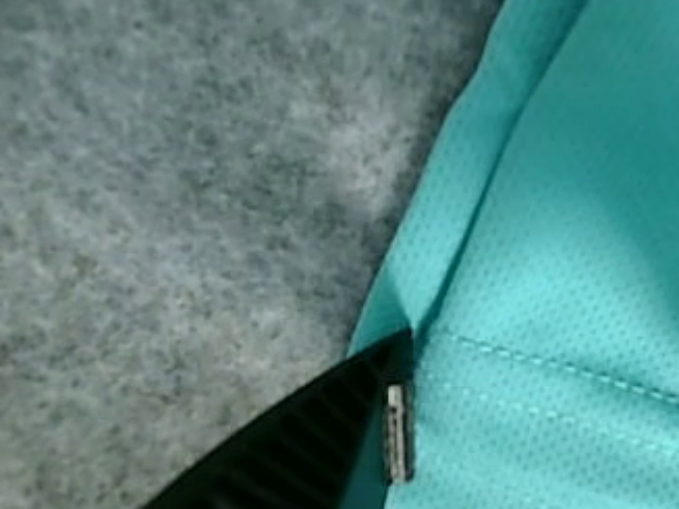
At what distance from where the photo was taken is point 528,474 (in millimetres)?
127

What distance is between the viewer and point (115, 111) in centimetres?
11.3

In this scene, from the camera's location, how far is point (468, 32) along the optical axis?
104mm

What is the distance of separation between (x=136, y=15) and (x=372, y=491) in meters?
0.061

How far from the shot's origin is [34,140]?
115 millimetres

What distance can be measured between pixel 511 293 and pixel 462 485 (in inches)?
1.20

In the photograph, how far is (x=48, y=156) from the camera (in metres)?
0.116

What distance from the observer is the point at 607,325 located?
11.6 cm

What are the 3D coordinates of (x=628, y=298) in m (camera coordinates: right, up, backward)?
(0.036, -0.005, -0.114)

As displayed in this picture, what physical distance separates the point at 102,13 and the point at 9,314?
42 millimetres

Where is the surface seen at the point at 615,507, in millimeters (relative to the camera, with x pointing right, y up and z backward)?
(37, -34, -126)

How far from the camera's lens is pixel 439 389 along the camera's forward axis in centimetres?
12.4

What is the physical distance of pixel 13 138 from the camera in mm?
115

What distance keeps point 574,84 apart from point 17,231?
0.229ft

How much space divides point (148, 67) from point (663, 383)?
0.074m

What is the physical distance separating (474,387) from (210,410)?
0.117 feet

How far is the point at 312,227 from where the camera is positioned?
116 mm

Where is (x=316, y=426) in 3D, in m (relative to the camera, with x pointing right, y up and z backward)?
(-0.003, -0.020, -0.111)
